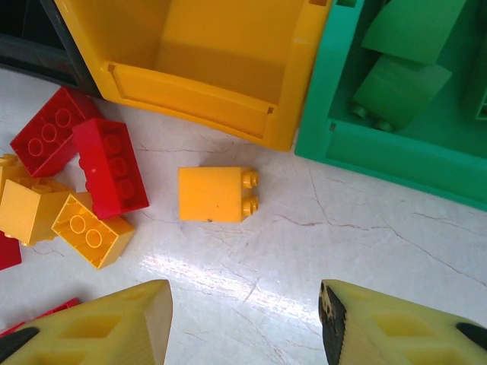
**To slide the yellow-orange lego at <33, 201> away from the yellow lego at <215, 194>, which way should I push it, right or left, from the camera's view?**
Left.

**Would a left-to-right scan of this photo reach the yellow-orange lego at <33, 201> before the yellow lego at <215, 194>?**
Yes.

